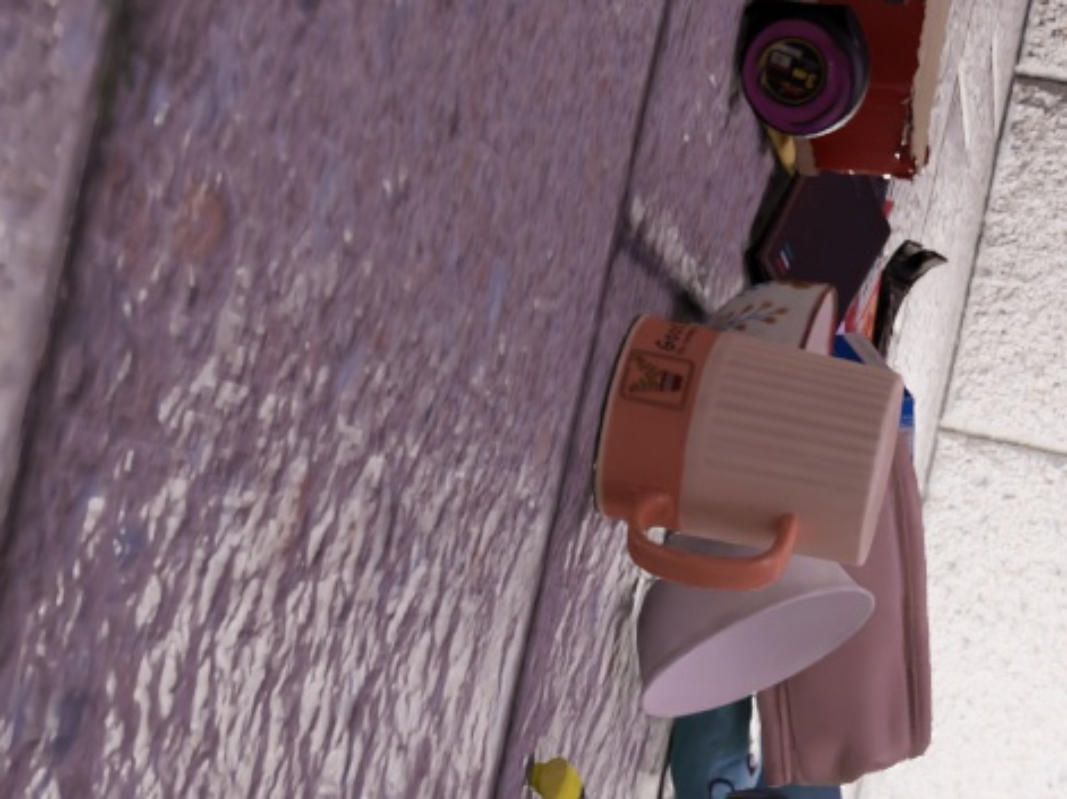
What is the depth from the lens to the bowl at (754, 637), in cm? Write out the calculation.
Opposite edges: (637, 650), (874, 607)
Real span across the line of sight ~ 11.1 cm
Apparent span = sqrt((874 - 637)**2 + (650 - 607)**2) = 241 px
Focal length ~ 2080 px
Depth = focal length * real span / apparent span = 2080 * 11.1 / 241 = 95.8 cm
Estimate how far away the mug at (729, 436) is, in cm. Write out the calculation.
Opposite edges: (598, 437), (885, 492)
Real span across the line of sight ~ 11.4 cm
Apparent span = sqrt((885 - 598)**2 + (492 - 437)**2) = 292 px
Depth = focal length * real span / apparent span = 2080 * 11.4 / 292 = 81.2 cm
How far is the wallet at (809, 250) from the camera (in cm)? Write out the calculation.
Opposite edges: (888, 186), (839, 314)
Real span across the line of sight ~ 7.2 cm
Apparent span = sqrt((888 - 839)**2 + (314 - 186)**2) = 137 px
Depth = focal length * real span / apparent span = 2080 * 7.2 / 137 = 109.3 cm
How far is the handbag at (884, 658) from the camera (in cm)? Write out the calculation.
Opposite edges: (898, 431), (911, 760)
Real span across the line of sight ~ 17.8 cm
Apparent span = sqrt((911 - 898)**2 + (760 - 431)**2) = 329 px
Depth = focal length * real span / apparent span = 2080 * 17.8 / 329 = 112.5 cm
